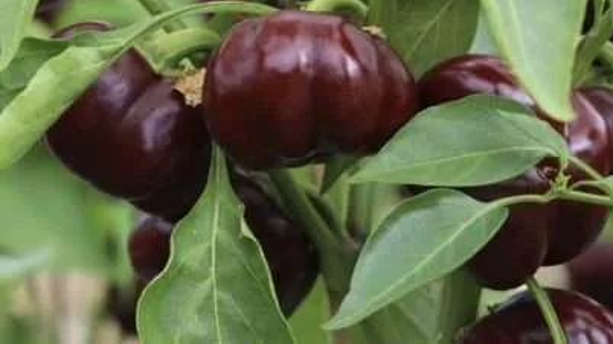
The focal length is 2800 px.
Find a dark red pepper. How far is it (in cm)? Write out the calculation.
Location: (526, 219)
Edges: (484, 55), (557, 262)
Apparent size = √((557 − 484)² + (262 − 55)²) = 219 px
True size ≈ 5.5 cm
Distance = focal length × true size / apparent size = 2800 × 5.5 / 219 = 70.3 cm
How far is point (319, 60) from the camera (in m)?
0.69
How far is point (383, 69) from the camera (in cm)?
68.9
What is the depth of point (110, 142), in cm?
71.4
